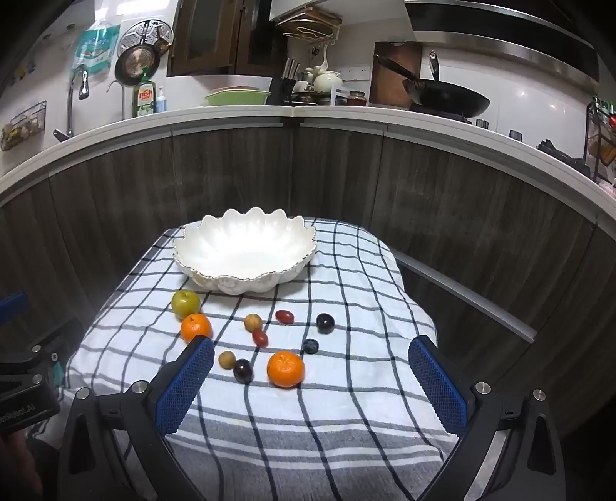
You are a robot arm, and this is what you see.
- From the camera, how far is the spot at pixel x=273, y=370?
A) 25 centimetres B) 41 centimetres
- A)
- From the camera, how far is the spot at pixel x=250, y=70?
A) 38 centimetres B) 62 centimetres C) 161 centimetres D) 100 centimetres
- D)
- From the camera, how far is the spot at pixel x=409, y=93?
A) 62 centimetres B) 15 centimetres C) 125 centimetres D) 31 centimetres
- A)
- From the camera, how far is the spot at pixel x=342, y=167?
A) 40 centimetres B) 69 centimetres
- B)
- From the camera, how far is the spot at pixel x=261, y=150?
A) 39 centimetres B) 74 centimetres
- B)
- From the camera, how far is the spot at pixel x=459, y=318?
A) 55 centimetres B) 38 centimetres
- A)
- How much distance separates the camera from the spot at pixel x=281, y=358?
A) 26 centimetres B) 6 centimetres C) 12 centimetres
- A)
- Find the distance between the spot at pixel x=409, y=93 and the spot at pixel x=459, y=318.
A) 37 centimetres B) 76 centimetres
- B)
